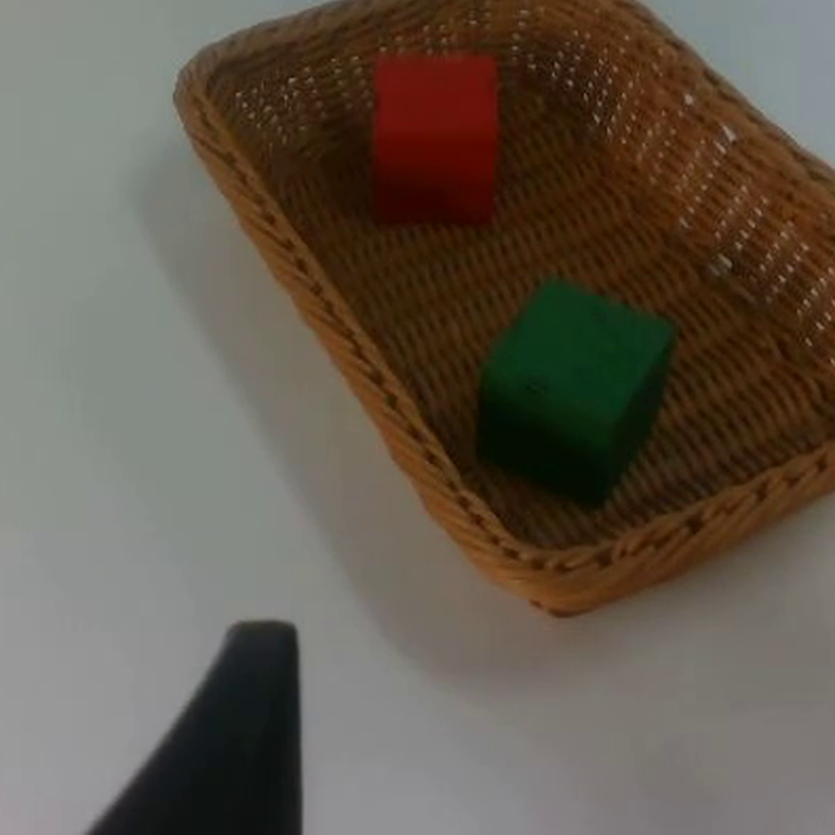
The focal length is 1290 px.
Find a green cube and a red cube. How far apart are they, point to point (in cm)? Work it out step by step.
Green cube: pixel (574, 376), depth ≈ 42.5 cm
Red cube: pixel (435, 138), depth ≈ 51.0 cm
Offset across the image ≈ 10.0 cm
Depth offset = 51.0 - 42.5 = 8.5 cm
Total distance = sqrt(offset across the image^2 + depth offset^2) = sqrt(10.0^2 + 8.5^2) = 13.1 cm
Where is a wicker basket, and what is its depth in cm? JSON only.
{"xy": [833, 355], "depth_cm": 47.7}
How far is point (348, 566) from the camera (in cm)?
45.2
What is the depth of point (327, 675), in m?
0.43
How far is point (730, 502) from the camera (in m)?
0.39
